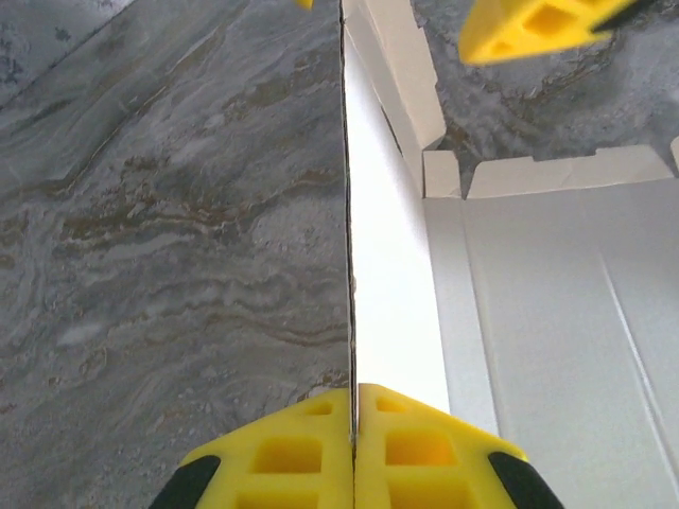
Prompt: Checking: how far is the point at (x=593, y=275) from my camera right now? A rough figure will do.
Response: about 24 cm

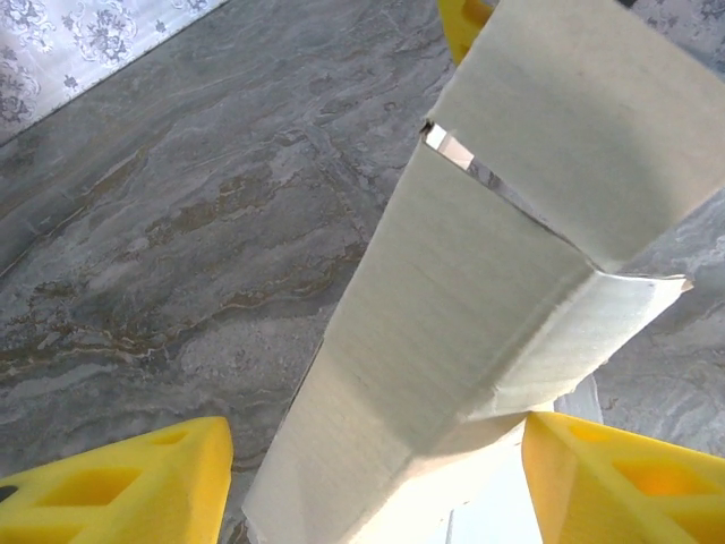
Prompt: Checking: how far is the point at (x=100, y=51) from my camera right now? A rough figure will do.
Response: about 45 cm

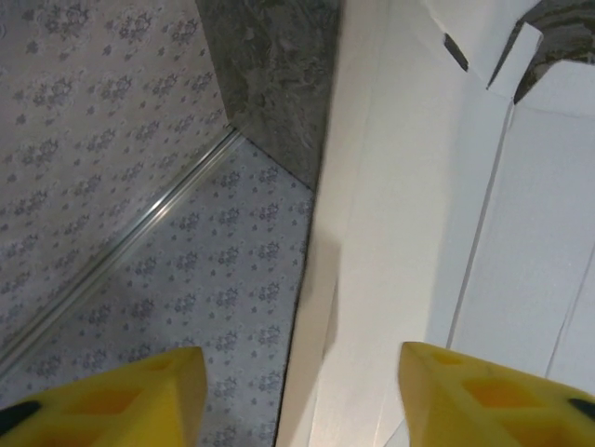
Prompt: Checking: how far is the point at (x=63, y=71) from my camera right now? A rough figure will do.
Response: about 42 cm

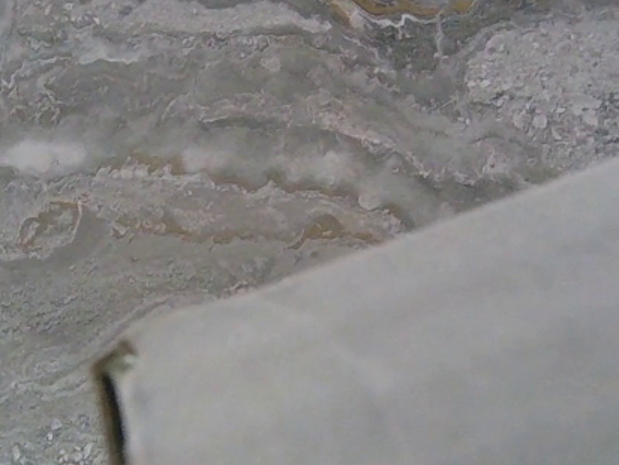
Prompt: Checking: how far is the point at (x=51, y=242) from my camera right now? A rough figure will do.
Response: about 18 cm

